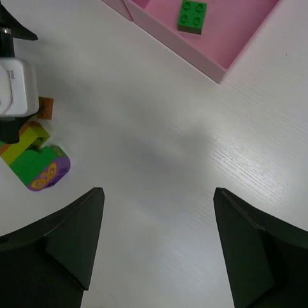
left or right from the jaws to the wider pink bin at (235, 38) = right
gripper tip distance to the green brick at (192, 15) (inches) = 10.3
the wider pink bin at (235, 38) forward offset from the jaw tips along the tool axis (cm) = 24.9
